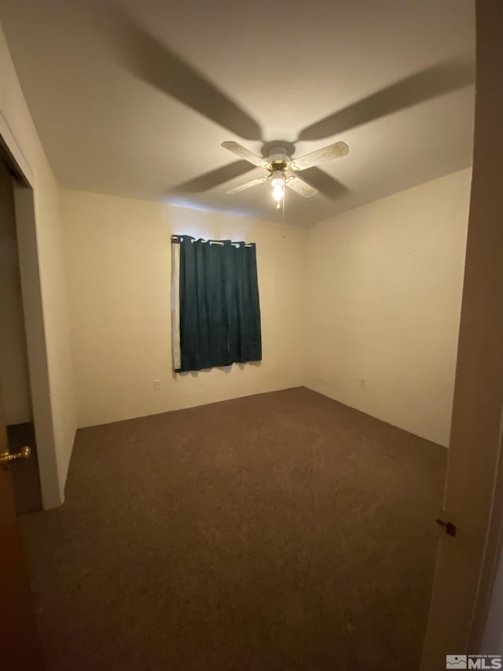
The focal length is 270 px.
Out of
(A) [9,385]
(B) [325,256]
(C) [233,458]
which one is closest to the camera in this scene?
(A) [9,385]

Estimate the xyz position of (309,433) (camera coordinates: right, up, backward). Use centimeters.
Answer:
(59, -100, -279)

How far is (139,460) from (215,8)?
279cm

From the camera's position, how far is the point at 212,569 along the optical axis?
138 centimetres

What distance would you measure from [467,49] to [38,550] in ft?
10.7

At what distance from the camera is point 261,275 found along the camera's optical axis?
3.77 metres

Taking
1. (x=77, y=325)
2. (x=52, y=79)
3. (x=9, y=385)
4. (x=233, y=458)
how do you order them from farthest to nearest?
(x=77, y=325)
(x=233, y=458)
(x=9, y=385)
(x=52, y=79)

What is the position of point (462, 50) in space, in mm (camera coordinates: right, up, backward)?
(951, 1282, -1224)

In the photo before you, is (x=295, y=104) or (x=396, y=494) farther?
(x=396, y=494)

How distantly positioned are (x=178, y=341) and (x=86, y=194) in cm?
177

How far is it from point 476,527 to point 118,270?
3270mm

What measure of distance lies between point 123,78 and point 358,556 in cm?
275

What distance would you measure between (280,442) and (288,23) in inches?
108

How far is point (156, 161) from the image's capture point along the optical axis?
2152 mm

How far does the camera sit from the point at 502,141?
482 millimetres

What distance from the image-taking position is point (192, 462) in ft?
7.59

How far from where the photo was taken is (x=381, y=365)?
3.06m

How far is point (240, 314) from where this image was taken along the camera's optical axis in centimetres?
355

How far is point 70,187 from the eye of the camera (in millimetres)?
2668

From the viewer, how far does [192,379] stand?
11.3 ft

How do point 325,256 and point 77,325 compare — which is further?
point 325,256

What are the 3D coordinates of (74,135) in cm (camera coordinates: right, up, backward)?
(-119, 134, -182)

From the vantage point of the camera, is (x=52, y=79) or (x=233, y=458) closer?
(x=52, y=79)
